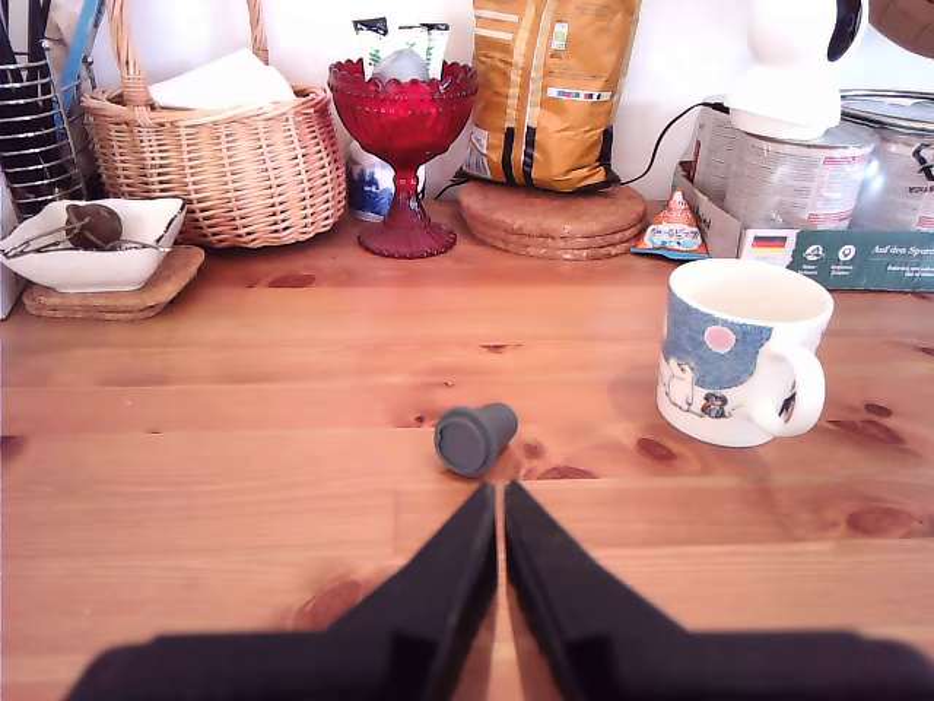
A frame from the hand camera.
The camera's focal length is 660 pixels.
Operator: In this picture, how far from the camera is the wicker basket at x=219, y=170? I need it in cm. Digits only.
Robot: 55.4
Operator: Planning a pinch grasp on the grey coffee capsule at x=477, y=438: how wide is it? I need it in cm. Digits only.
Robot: 4.2
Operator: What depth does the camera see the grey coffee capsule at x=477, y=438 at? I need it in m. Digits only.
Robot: 0.335
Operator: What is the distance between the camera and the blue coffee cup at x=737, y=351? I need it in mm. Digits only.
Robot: 350
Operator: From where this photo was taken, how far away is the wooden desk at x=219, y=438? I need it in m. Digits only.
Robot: 0.379
